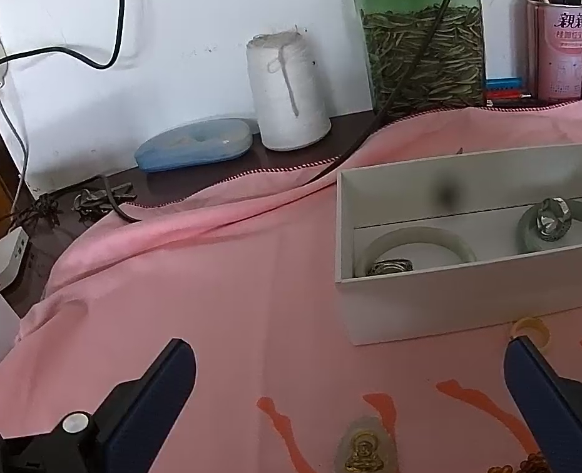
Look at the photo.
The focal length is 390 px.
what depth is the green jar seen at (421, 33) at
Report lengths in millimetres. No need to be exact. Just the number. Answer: 290
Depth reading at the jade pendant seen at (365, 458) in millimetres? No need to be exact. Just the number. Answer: 138
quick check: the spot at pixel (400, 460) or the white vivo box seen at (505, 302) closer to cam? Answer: spot at pixel (400, 460)
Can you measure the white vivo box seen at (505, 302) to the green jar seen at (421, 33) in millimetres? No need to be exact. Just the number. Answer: 249
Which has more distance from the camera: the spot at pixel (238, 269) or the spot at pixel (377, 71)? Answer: spot at pixel (377, 71)
